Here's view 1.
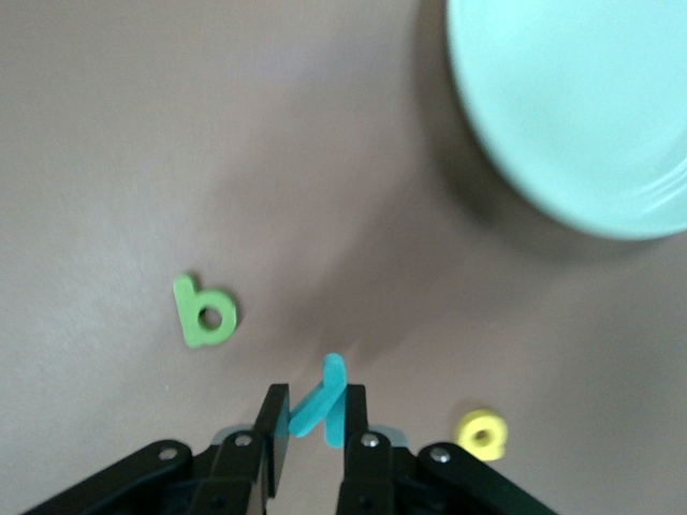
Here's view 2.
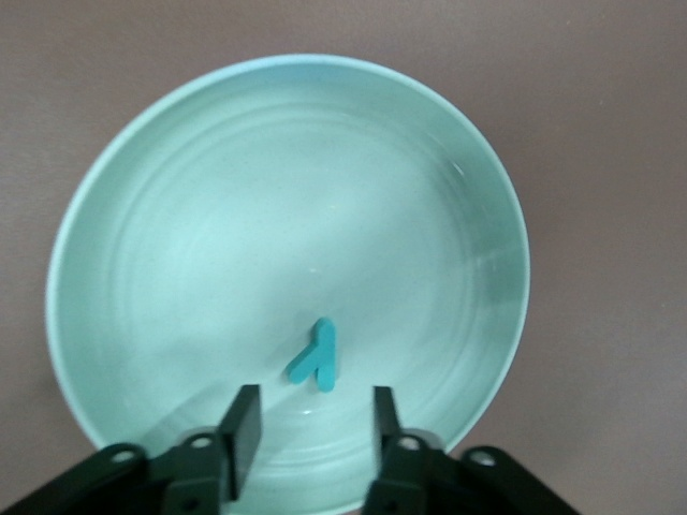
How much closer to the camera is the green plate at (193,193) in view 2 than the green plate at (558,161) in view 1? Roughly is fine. 4 centimetres
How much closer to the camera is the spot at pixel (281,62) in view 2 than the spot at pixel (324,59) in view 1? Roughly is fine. 5 centimetres
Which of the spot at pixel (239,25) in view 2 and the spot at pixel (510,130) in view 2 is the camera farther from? The spot at pixel (510,130) in view 2
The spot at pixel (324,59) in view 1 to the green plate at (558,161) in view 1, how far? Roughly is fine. 12 centimetres
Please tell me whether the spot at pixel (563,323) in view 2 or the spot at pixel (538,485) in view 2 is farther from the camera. The spot at pixel (563,323) in view 2
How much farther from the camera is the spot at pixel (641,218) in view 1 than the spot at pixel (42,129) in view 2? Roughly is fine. 5 centimetres
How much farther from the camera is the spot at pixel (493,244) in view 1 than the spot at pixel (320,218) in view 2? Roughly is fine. 3 centimetres
